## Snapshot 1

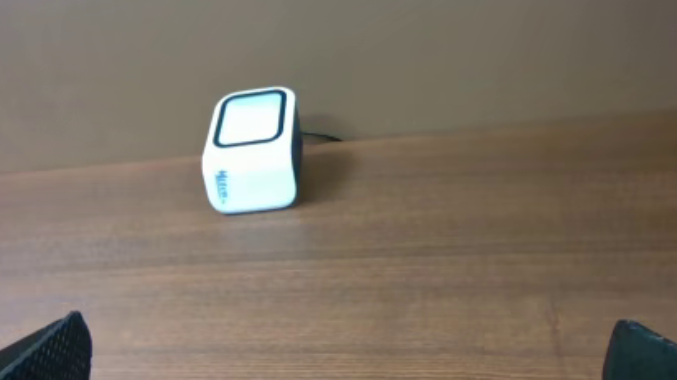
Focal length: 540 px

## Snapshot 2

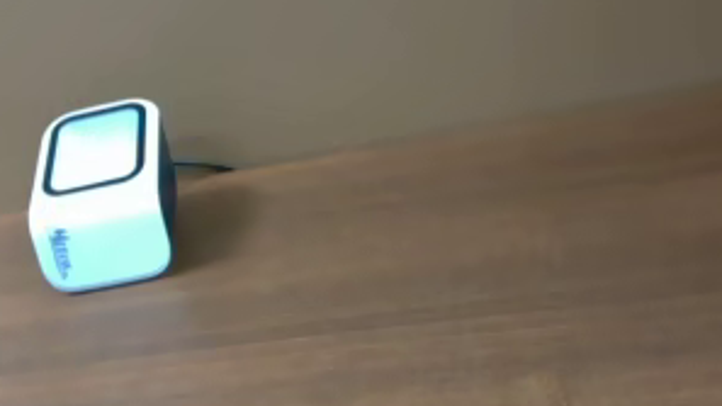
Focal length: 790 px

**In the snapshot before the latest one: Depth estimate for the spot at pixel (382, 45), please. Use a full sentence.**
The distance from the camera to the spot at pixel (382, 45) is 0.577 m.

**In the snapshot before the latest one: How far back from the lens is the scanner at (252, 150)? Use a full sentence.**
From where the picture was taken, the scanner at (252, 150) is about 0.509 m away.

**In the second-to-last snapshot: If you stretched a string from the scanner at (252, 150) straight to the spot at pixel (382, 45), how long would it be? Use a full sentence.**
The scanner at (252, 150) and the spot at pixel (382, 45) are 0.190 m apart.

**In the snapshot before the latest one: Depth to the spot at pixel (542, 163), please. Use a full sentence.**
The spot at pixel (542, 163) lies at roughly 0.510 m from the camera.

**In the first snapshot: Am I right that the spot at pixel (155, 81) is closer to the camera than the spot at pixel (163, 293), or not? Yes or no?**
no

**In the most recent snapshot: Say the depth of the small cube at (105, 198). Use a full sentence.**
The small cube at (105, 198) sits 0.490 m from the camera.

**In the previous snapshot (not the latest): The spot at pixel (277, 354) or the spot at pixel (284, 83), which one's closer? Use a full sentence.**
Between the spot at pixel (284, 83) and the spot at pixel (277, 354), the one that comes first in depth is the spot at pixel (277, 354).

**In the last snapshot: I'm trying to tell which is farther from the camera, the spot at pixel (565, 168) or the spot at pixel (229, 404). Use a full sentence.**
Between the spot at pixel (565, 168) and the spot at pixel (229, 404), the greater distance from the camera belongs to the spot at pixel (565, 168).

